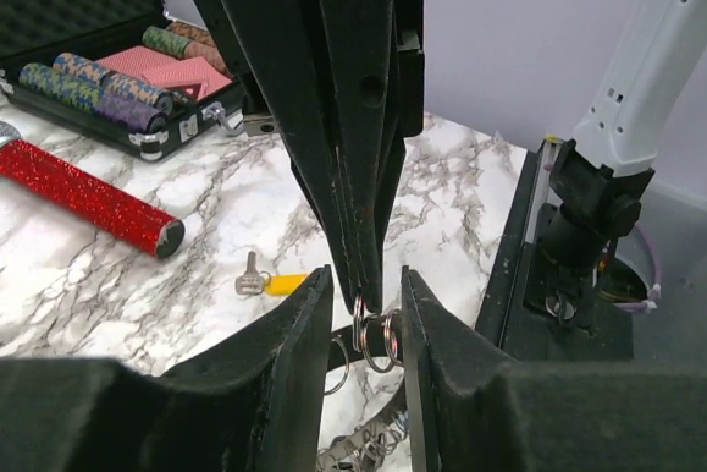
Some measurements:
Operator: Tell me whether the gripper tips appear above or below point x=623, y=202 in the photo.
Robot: below
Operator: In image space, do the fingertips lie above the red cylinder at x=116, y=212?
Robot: no
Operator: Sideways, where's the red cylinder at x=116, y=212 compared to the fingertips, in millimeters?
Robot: left 231 mm
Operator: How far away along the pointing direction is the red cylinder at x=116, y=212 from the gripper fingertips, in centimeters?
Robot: approximately 19.3 cm
